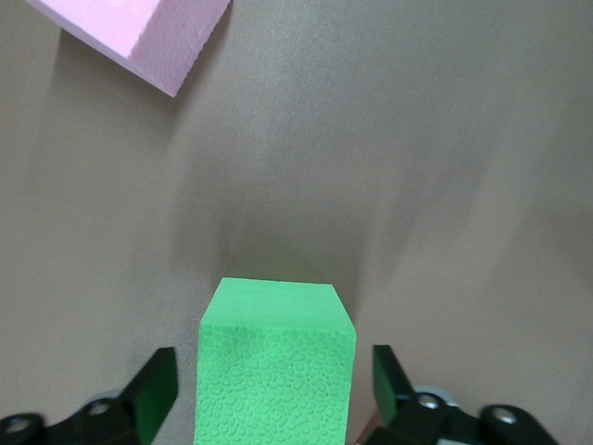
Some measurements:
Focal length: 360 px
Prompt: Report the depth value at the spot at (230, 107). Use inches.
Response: I'd estimate 7.1 inches.

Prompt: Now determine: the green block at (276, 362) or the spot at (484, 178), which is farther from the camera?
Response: The spot at (484, 178) is further away.

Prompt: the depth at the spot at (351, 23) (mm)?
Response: 180 millimetres.

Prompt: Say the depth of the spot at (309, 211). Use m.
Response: 0.191 metres.

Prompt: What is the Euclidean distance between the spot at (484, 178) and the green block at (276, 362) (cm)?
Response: Somewhere around 14.6 centimetres.

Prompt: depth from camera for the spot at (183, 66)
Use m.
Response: Maybe 0.166 metres.

